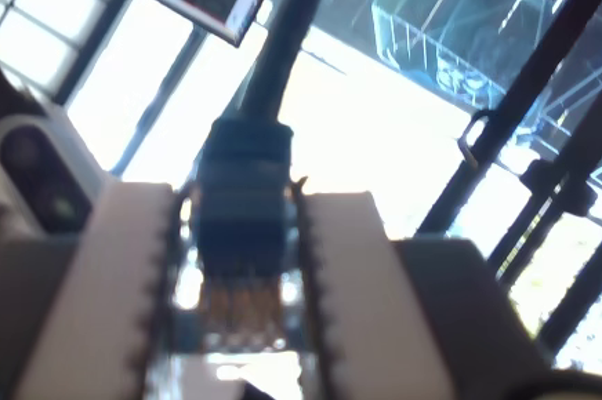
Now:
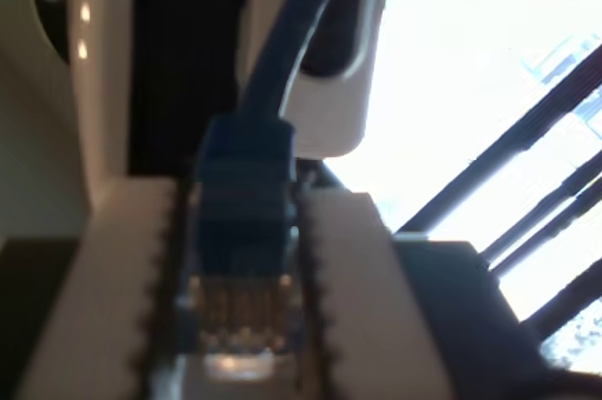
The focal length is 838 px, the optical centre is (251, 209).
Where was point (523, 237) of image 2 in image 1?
hidden
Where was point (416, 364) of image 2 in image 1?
on the gripper
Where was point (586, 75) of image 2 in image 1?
[437, 220]
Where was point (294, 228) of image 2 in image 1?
moved
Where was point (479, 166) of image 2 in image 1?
hidden
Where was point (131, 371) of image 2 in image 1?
on the gripper
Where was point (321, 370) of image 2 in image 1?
on the gripper
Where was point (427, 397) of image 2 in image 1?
on the gripper
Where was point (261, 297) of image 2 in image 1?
on the gripper
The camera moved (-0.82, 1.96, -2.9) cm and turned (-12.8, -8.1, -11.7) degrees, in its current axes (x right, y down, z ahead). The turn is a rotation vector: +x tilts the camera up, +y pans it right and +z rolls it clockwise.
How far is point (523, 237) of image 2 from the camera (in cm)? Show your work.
Match in image 1: hidden, so can't triangulate
Depth: about 249.5 cm
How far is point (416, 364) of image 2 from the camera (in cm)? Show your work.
Match in image 1: it moves with the camera, so can't triangulate
Depth: about 7.9 cm
